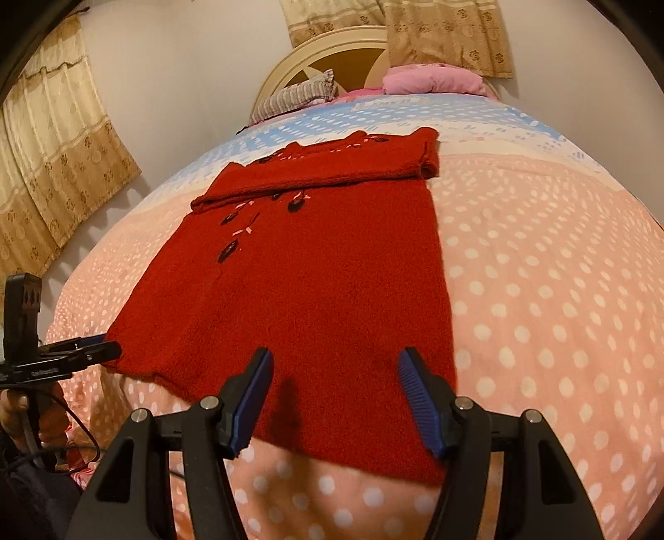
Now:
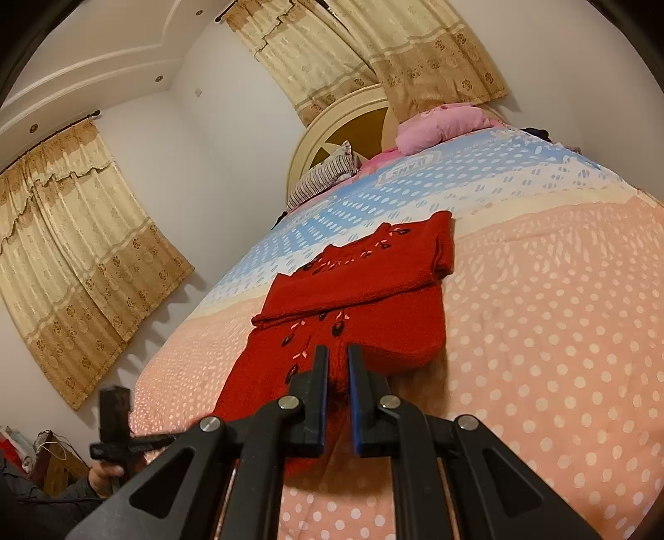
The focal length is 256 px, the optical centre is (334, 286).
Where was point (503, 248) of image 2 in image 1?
[496, 172]
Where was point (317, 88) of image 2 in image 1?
[318, 14]
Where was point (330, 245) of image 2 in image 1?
[293, 143]
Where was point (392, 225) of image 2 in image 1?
[368, 134]
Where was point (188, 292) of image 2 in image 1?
[130, 197]
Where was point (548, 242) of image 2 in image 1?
[544, 181]
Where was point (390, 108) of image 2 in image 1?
[387, 50]
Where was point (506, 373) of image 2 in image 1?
[521, 270]
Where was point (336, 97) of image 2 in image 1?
[335, 27]
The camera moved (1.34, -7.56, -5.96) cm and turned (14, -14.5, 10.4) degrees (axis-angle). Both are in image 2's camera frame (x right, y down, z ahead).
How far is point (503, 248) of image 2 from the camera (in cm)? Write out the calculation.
Same point in image 1: (496, 172)
Lens distortion: too large to triangulate
Depth by eye ≈ 28.5 cm
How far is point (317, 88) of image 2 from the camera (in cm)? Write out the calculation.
Same point in image 1: (318, 14)
Lens distortion: too large to triangulate
Depth by eye ≈ 151.4 cm
